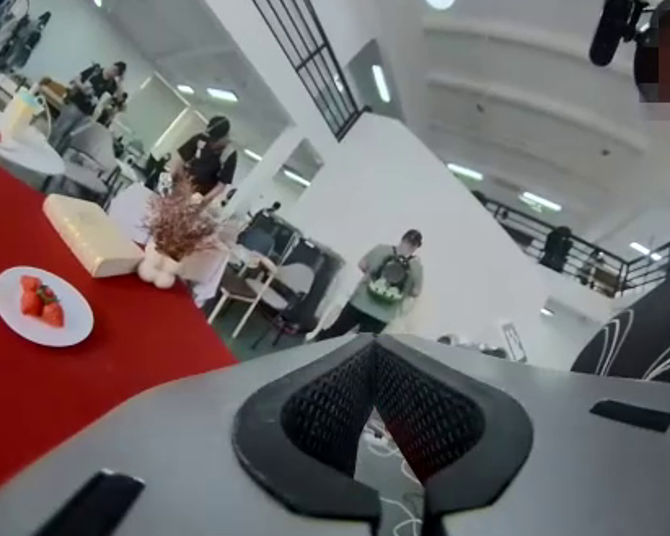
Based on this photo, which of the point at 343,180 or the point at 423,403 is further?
the point at 343,180

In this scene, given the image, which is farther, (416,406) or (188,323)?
(188,323)

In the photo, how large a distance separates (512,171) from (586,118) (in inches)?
83.70

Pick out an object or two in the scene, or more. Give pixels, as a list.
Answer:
- box [92,235]
- plate [43,305]

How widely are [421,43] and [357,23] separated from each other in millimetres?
1363

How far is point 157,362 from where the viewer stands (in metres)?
0.371

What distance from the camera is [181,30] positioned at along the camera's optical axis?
87.80 inches

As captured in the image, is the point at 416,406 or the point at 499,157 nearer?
the point at 416,406

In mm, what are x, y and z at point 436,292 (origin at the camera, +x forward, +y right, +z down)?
(2744, 1157, 314)

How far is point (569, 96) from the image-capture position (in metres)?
2.294

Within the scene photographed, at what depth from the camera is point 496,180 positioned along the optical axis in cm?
487.8

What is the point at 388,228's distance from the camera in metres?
3.178

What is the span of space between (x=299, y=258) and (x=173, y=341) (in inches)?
96.02

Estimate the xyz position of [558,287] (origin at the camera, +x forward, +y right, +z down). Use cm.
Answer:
(302.4, 345.2, 48.8)

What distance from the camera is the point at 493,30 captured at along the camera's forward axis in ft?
7.170

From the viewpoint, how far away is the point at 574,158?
308.4cm

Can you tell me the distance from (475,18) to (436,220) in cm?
340.8

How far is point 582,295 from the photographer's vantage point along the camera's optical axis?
9.297ft
